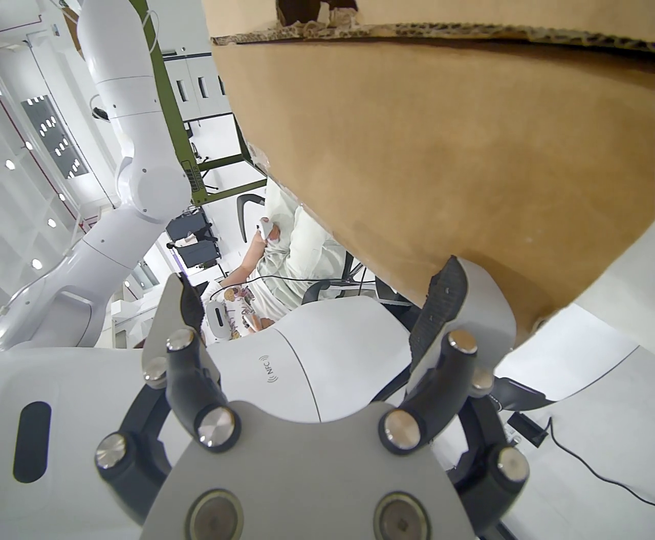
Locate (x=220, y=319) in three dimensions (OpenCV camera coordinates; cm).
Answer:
(-35.5, 21.6, 88.1)

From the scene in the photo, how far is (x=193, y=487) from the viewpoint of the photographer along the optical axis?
4.5 centimetres

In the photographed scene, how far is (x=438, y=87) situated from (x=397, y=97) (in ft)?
0.059

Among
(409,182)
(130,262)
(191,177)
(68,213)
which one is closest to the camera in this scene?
(409,182)

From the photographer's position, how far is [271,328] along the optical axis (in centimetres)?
38.7

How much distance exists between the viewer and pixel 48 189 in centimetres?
503.7

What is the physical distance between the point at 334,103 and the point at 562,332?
23.11 inches

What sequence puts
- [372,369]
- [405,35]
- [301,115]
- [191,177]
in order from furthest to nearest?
1. [191,177]
2. [372,369]
3. [301,115]
4. [405,35]

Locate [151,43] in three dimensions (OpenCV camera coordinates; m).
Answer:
(-0.423, -0.554, 0.573)

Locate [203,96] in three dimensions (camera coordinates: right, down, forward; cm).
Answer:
(-75.1, -107.5, 155.4)

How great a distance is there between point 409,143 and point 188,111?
6.426 feet

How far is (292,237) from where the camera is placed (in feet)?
2.538

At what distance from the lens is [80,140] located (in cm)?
461.1

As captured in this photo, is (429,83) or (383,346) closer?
(429,83)

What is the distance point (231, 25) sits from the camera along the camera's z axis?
0.558ft

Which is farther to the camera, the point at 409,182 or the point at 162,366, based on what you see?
the point at 409,182

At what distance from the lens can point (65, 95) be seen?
4092 millimetres

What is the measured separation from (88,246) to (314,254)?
491 mm

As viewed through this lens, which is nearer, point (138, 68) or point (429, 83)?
point (429, 83)

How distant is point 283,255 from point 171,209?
46.1cm

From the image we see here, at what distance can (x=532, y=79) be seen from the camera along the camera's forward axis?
0.054 meters

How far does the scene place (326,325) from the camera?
1.196 feet
